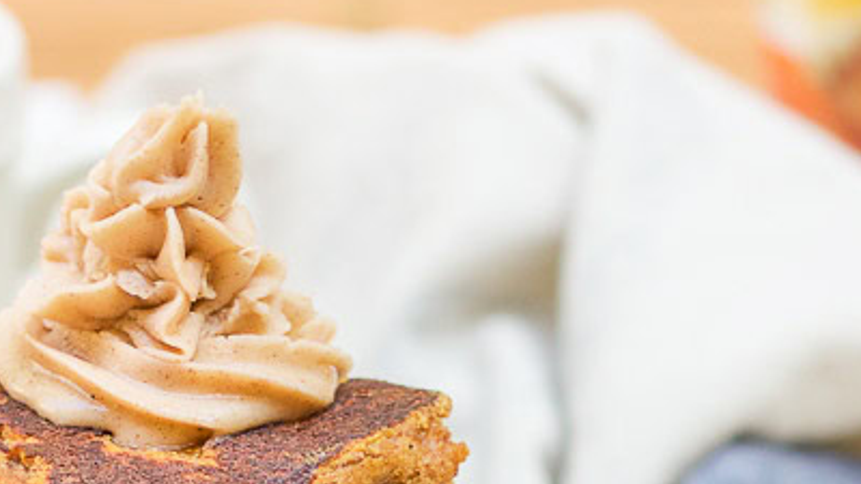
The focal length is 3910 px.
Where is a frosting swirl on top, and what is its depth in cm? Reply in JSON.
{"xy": [162, 300], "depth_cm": 54.4}
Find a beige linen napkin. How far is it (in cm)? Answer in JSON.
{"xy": [696, 368], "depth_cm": 76.6}
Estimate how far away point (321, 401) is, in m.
0.544
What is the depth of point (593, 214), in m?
0.815
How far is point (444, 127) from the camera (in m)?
0.863
